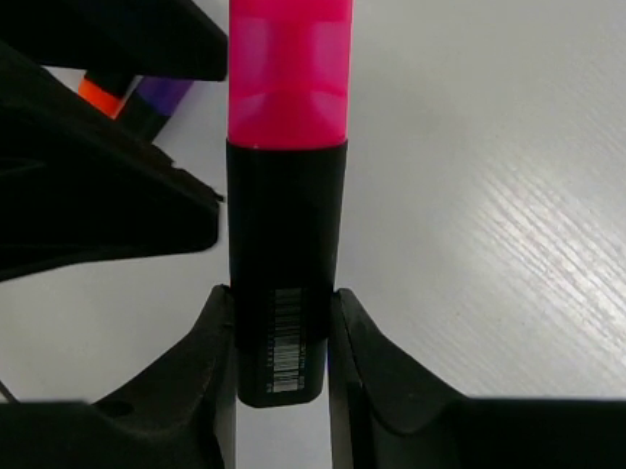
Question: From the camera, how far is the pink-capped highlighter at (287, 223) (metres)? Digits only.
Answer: 0.125

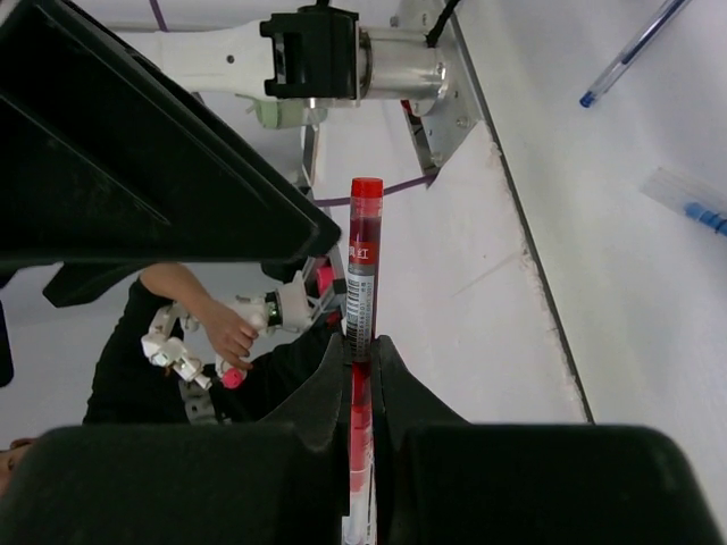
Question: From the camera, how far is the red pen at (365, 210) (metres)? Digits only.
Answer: 0.132

